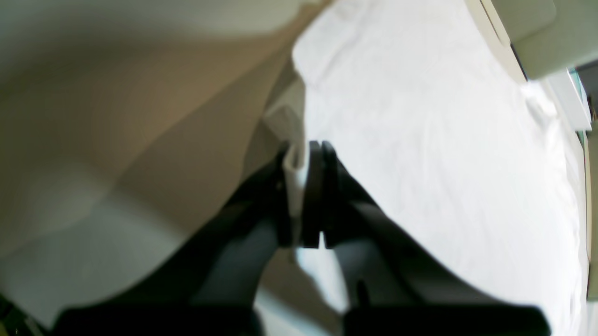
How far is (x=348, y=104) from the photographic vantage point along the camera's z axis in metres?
0.230

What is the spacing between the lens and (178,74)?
0.158 metres

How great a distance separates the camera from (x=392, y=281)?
0.056m

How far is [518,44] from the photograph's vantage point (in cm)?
49.7

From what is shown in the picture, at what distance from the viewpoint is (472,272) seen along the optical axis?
0.286 m

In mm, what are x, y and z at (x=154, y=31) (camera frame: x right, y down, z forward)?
(-93, -87, 156)

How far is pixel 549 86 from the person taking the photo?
61.4 cm

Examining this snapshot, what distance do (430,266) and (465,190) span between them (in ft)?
0.989

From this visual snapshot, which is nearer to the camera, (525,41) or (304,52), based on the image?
(304,52)

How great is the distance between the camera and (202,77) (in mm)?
166

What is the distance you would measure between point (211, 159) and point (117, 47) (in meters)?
0.082

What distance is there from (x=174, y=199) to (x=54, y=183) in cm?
5.1

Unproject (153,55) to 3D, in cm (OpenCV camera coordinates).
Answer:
(-9.2, -7.0, 15.3)

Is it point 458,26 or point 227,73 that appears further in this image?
point 458,26

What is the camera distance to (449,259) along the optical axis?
10.48 inches

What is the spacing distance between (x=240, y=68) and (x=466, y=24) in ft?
1.426

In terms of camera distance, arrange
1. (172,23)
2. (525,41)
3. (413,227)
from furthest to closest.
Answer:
(525,41) → (413,227) → (172,23)

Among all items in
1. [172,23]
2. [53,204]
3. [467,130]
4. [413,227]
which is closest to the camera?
[53,204]

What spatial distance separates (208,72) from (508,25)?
2.007 ft

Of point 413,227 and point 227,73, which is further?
point 413,227

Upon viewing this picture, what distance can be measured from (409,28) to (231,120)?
279 mm

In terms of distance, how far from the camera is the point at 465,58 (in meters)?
0.388

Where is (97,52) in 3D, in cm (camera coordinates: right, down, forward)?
(-11.3, -6.5, 13.8)
